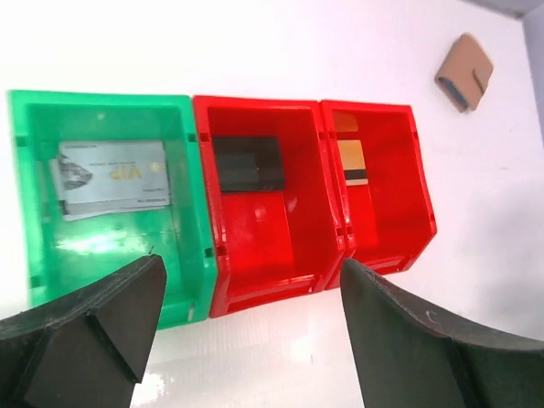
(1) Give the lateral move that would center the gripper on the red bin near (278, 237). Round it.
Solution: right by 2cm
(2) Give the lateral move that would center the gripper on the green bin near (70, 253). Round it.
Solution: left by 15cm
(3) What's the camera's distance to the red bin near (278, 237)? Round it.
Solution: about 38cm
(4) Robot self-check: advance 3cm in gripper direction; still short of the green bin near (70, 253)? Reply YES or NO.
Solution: YES
